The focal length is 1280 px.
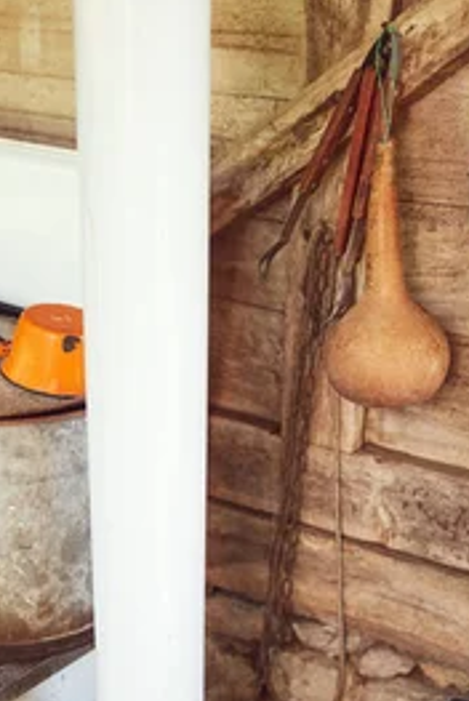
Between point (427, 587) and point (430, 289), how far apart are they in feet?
1.73

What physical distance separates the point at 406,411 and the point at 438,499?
16cm

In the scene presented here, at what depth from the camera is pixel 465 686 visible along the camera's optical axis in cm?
227

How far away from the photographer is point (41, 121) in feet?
8.89

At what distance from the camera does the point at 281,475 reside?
7.75 ft

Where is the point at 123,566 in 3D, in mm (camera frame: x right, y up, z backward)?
(-160, -312, -1839)

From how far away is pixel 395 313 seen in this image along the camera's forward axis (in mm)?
2090

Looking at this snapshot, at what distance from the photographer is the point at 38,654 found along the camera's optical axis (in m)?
2.19

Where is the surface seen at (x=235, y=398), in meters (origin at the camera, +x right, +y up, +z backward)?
(0.00, -0.09, -2.47)

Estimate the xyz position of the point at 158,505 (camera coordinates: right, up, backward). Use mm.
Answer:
(-107, -219, -1814)

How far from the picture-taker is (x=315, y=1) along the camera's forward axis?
7.25 ft

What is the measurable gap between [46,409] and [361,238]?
0.57 meters

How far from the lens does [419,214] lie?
2.16 metres

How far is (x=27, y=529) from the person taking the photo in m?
2.11

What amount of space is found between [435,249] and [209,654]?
98 cm

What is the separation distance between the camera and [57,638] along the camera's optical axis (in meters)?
2.21

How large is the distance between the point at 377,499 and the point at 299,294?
0.39m

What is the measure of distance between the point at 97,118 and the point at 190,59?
0.46 feet
